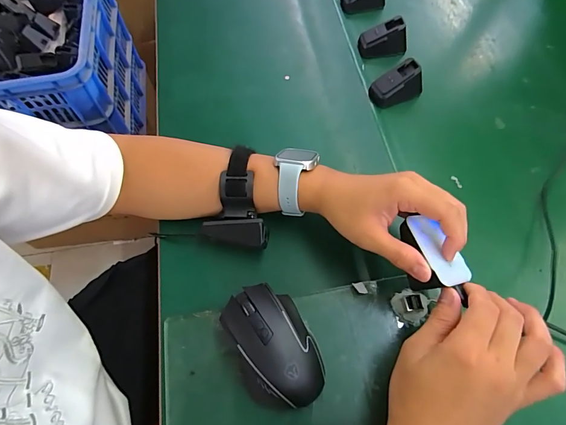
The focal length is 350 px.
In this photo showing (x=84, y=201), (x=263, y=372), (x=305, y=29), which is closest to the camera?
(x=263, y=372)

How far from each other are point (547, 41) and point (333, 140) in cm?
39.3

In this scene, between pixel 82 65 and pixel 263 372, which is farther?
pixel 82 65

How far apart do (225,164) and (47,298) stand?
0.22 m

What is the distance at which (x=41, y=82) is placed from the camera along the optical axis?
22.63 inches

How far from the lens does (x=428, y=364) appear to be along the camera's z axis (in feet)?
0.86

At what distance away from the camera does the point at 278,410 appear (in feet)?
1.03

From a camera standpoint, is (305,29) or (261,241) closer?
(261,241)

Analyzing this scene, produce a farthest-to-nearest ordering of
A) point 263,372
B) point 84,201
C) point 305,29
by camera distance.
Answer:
point 305,29 → point 84,201 → point 263,372

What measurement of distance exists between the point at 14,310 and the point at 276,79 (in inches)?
16.53

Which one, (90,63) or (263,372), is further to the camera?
(90,63)

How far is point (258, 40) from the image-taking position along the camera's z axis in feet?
1.85

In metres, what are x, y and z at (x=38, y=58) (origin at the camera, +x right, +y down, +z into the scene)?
(-0.460, -0.289, 0.656)

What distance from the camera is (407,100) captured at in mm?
488

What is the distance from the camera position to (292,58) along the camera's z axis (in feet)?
1.76

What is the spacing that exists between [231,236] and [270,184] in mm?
69

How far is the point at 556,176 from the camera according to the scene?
0.44 meters

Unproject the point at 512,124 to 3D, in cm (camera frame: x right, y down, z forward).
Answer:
(30.8, -11.8, 47.7)

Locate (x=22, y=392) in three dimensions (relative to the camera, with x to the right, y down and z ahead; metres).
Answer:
(-0.226, 0.156, 0.296)

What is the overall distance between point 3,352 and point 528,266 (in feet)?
1.71

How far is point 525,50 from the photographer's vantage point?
1.797 ft

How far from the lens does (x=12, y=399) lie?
28.5 centimetres

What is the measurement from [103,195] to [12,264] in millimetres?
96
